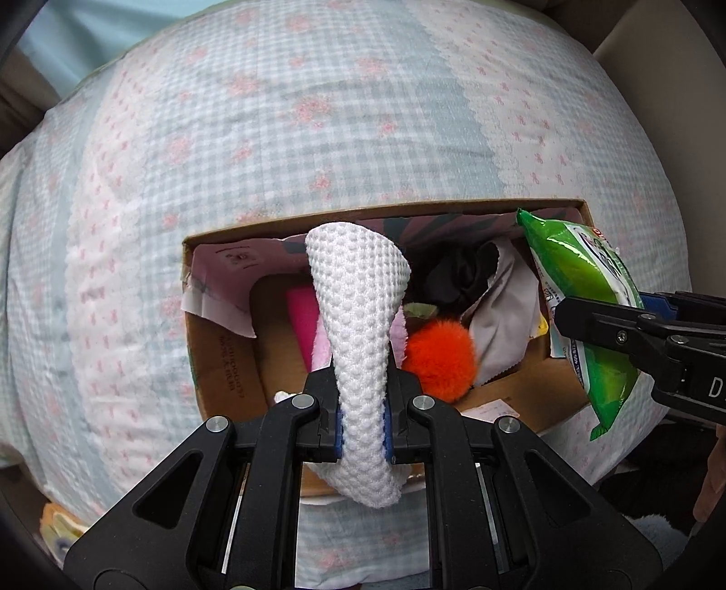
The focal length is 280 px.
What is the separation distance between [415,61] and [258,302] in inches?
14.51

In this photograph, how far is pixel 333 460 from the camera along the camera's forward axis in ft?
0.22

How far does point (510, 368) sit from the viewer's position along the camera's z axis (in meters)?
0.25

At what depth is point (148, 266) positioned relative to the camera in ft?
0.80

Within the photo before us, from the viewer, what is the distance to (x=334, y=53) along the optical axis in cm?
29.2

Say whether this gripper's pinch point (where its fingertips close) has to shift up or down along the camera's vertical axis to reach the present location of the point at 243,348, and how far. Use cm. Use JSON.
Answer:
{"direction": "down", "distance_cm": 2.3}

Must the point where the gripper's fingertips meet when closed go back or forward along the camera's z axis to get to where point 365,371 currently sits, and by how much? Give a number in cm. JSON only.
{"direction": "back", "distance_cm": 4.5}

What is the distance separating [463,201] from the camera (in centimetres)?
17.1

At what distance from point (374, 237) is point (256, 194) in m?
0.20

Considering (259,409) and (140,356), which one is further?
(140,356)

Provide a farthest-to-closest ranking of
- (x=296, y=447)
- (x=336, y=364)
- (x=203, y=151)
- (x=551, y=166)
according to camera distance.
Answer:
(x=551, y=166)
(x=203, y=151)
(x=336, y=364)
(x=296, y=447)

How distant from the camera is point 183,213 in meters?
0.25

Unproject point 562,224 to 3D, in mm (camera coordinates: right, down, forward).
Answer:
(93, -25, 106)

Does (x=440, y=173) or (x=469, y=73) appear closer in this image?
(x=440, y=173)

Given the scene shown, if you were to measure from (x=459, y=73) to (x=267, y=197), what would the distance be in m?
0.31

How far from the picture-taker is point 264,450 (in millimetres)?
57

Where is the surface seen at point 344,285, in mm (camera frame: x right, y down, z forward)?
(-7, 3, 96)

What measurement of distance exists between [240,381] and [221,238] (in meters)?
0.11

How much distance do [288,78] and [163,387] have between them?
0.40 m

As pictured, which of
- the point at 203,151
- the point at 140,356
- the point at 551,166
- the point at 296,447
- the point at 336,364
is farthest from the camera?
the point at 551,166

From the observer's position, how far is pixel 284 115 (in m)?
0.28

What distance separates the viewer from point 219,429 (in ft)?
0.21

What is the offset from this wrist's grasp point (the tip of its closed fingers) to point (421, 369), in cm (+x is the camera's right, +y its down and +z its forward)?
(4.2, 3.2, 6.4)

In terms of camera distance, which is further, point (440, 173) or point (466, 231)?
point (440, 173)

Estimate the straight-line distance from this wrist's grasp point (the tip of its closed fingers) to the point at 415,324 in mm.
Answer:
82

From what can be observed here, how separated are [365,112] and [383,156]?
65 mm

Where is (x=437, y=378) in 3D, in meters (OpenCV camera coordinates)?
(0.054, 0.074, 0.193)
